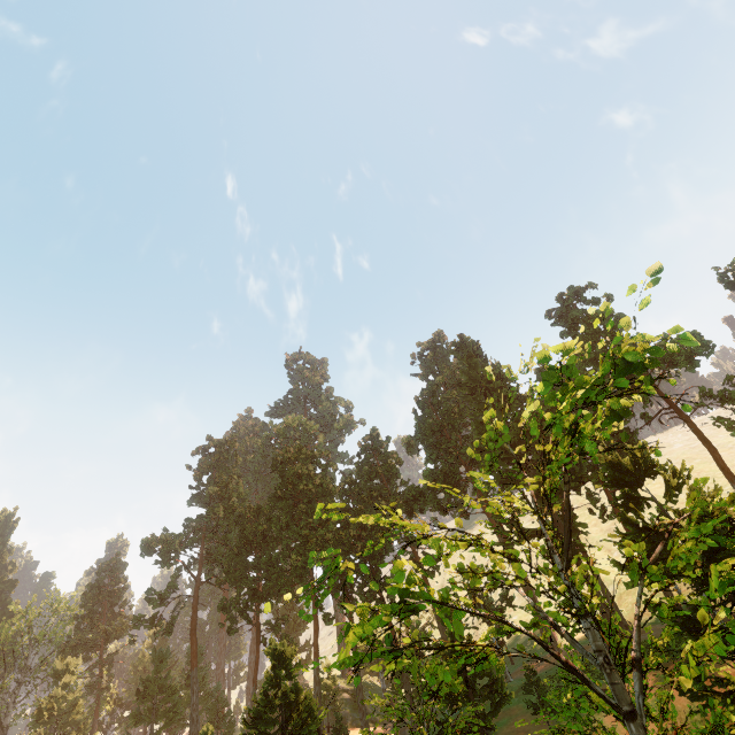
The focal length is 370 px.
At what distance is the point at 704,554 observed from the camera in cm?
1390

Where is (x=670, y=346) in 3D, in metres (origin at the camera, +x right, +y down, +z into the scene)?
(5.40, -0.38, 6.55)

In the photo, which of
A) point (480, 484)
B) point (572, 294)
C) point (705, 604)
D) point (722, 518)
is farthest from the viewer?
point (572, 294)

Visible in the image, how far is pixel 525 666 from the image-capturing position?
24.1 metres

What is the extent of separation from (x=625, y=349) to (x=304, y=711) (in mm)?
21682

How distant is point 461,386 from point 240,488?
107ft

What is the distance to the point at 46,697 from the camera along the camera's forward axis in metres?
40.1

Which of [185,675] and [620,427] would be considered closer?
[620,427]

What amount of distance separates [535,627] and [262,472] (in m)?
66.4

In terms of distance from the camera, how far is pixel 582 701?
876cm

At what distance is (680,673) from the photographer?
10648mm

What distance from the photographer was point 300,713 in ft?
58.9

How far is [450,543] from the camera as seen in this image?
37.3 feet

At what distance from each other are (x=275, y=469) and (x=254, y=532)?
7.45 m

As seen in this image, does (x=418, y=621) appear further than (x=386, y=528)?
No

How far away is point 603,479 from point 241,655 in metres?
82.8

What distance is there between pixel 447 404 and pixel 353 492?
56.8 feet

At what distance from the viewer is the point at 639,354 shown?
22.1ft

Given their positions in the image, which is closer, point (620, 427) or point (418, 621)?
point (620, 427)

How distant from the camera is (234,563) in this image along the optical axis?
136 ft

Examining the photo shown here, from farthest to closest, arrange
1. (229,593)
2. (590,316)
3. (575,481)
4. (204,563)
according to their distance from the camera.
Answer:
(229,593) → (204,563) → (590,316) → (575,481)

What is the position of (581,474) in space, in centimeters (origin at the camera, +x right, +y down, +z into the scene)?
(2113, 1059, 3625)

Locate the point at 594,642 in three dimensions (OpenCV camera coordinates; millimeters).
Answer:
(5198, 6303, 8422)
